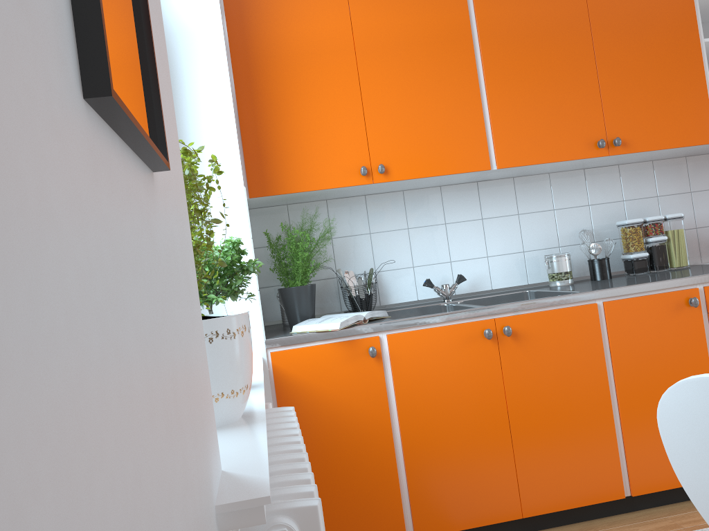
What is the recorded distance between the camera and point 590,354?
2.32 m

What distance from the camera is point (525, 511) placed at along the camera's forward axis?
227 centimetres

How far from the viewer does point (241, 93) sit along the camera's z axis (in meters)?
2.51

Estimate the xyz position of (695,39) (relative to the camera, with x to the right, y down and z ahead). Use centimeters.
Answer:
(163, -99, 278)

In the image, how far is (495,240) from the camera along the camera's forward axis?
9.83 feet

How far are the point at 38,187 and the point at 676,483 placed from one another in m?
2.68

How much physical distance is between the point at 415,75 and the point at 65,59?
2.41 meters

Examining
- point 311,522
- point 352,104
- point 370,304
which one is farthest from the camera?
point 370,304

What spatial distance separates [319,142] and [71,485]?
2357 mm

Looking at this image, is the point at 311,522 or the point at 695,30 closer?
the point at 311,522

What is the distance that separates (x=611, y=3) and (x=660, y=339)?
149 cm

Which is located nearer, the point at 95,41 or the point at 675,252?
the point at 95,41

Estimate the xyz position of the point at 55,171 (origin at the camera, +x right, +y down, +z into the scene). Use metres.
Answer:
(-0.13, -0.04, 0.29)

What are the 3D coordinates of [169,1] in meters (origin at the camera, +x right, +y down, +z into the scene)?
(-0.59, -0.92, 2.18)

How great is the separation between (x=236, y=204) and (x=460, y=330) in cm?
94

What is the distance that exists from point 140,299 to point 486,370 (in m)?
1.98

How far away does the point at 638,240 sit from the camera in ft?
9.40

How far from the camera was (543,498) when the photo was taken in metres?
2.28

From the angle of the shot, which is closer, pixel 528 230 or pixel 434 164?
pixel 434 164

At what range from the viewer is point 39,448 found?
0.74 feet

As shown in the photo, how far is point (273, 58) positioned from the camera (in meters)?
2.53

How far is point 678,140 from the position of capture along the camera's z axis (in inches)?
108

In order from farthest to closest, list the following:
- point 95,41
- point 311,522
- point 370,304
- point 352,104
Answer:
point 370,304, point 352,104, point 311,522, point 95,41
